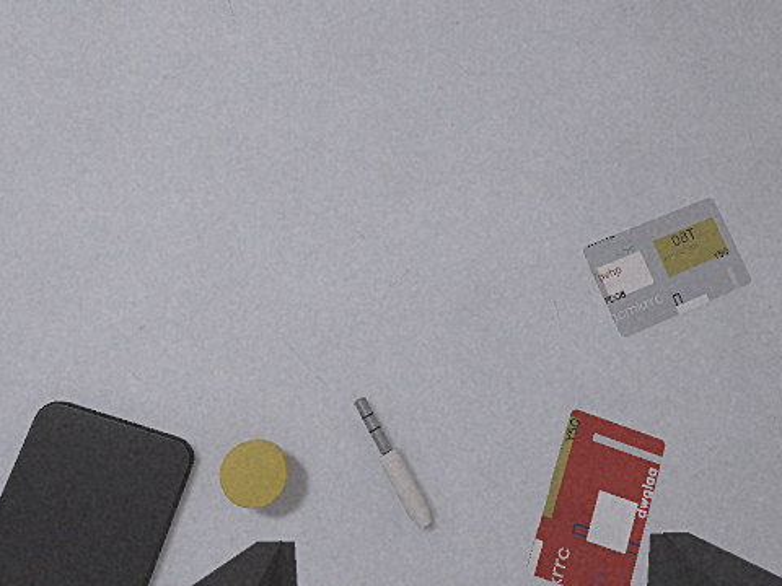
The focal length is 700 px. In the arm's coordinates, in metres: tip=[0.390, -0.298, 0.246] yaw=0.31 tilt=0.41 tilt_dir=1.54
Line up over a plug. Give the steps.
Plug: at (396, 469)
Going straight down, the gripper lands at: (363, 465)
Offset right in the picture ≈ 0.015 m
Offset up in the picture ≈ -0.002 m
Picture right, in the arm's axes = (cos(yaw), sin(yaw)) = (cos(0.31), sin(0.31)) = (0.952, 0.305)
Picture up, in the arm's axes = (-sin(yaw), cos(yaw)) = (-0.305, 0.952)
Move = offset right * picture right + offset up * picture up = 0.015 * (0.952, 0.305) + (-0.002) * (-0.305, 0.952) = (0.015, 0.003) m
New position = tip + move = (0.390, -0.298) + (0.015, 0.003) = (0.405, -0.295) m
Length of the move = sqrt(0.015^2 + 0.003^2) = 0.015 m
Lined up already (within 0.02 m)? 0.015 < 0.02, so yes
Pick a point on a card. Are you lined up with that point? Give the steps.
Card: at (597, 503)
Going straight down, the gripper lands at: (363, 465)
Offset right in the picture ≈ 0.119 m
Offset up in the picture ≈ -0.023 m
Picture right, in the arm's axes = (cos(yaw), sin(yaw)) = (cos(0.31), sin(0.31)) = (0.952, 0.305)
Picture up, in the arm's axes = (-sin(yaw), cos(yaw)) = (-0.305, 0.952)
Move = offset right * picture right + offset up * picture up = 0.119 * (0.952, 0.305) + (-0.023) * (-0.305, 0.952) = (0.120, 0.014) m
New position = tip + move = (0.390, -0.298) + (0.120, 0.014) = (0.510, -0.284) m
Length of the move = sqrt(0.120^2 + 0.014^2) = 0.121 m
Lined up (within 0.02 m)? 0.121 >= 0.02, so no
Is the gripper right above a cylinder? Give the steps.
Cylinder: at (254, 472)
Going straight down, the gripper lands at: (363, 465)
Offset right in the picture ≈ -0.052 m
Offset up in the picture ≈ 0.000 m
Picture right, in the arm's axes = (cos(yaw), sin(yaw)) = (cos(0.31), sin(0.31)) = (0.952, 0.305)
Picture up, in the arm's axes = (-sin(yaw), cos(yaw)) = (-0.305, 0.952)
Move = offset right * picture right + offset up * picture up = -0.052 * (0.952, 0.305) + 0.000 * (-0.305, 0.952) = (-0.050, -0.016) m
New position = tip + move = (0.390, -0.298) + (-0.050, -0.016) = (0.340, -0.314) m
Length of the move = sqrt((-0.050)^2 + (-0.016)^2) = 0.052 m
Lined up (within 0.02 m)? 0.052 >= 0.02, so no
